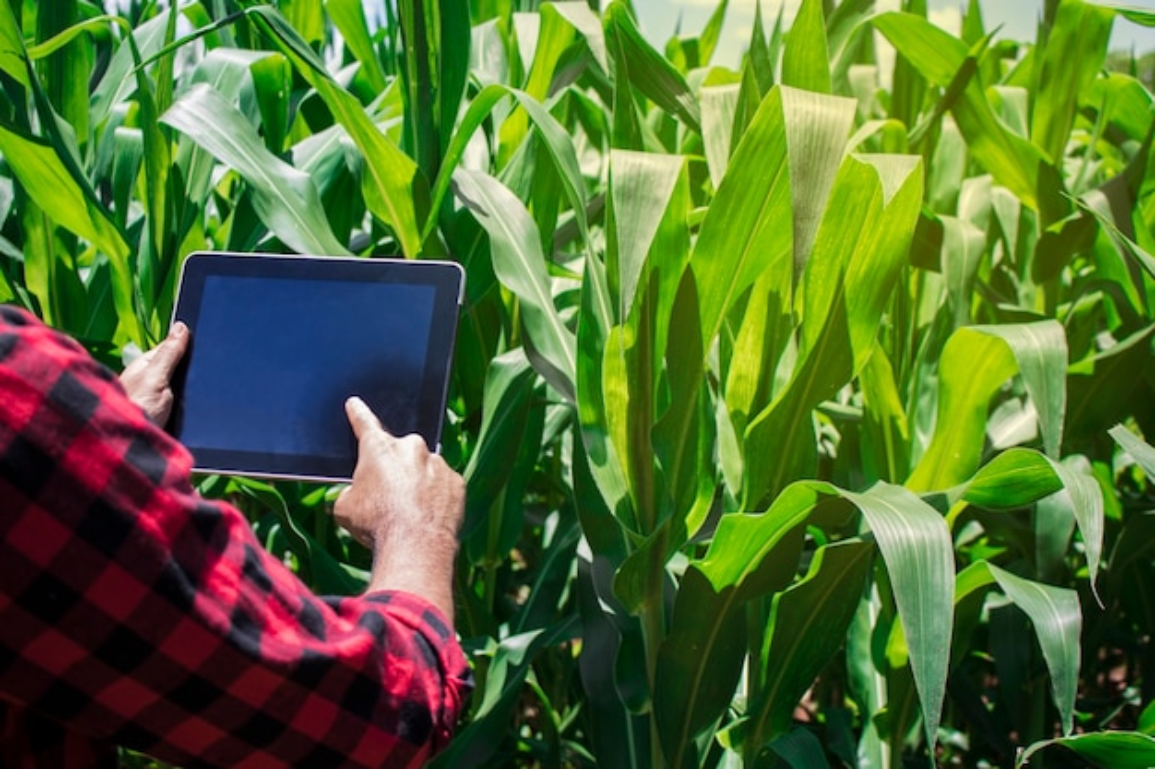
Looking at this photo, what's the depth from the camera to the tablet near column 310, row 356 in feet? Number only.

5.8

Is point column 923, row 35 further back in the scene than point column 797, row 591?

yes

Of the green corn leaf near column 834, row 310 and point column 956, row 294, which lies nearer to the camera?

green corn leaf near column 834, row 310

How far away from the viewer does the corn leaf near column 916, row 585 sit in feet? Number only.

5.8

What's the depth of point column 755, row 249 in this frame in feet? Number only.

6.4

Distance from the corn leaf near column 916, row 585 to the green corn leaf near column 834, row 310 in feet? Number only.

0.9

